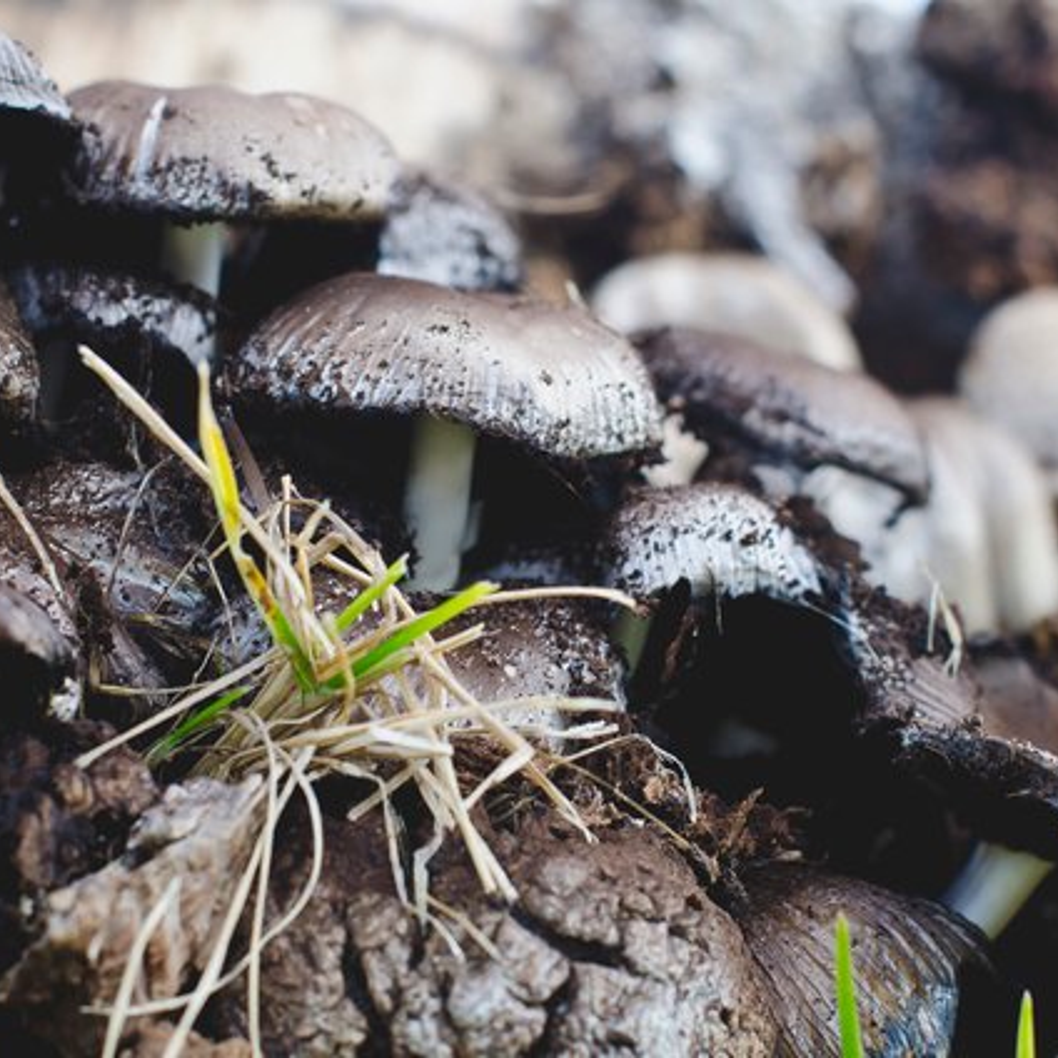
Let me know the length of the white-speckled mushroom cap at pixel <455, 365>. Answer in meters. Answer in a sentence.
The physical length of the white-speckled mushroom cap at pixel <455, 365> comes to roughly 0.040 meters.

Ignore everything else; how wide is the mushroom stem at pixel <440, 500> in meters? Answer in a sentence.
Side to side, the width of the mushroom stem at pixel <440, 500> is about 0.007 meters.

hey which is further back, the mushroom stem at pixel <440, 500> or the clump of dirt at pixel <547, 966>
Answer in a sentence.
Comparing the mushroom stem at pixel <440, 500> with the clump of dirt at pixel <547, 966>, the object at greater depth is the mushroom stem.

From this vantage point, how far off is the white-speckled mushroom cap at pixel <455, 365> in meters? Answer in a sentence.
Seen from the camera, the white-speckled mushroom cap at pixel <455, 365> lies at a depth of 0.224 meters.

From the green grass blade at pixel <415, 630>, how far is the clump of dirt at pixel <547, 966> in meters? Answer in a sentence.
The direct distance between the green grass blade at pixel <415, 630> and the clump of dirt at pixel <547, 966> works out to 0.033 meters.

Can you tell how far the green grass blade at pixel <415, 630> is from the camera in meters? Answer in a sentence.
In camera coordinates, the green grass blade at pixel <415, 630> has a depth of 0.209 meters.

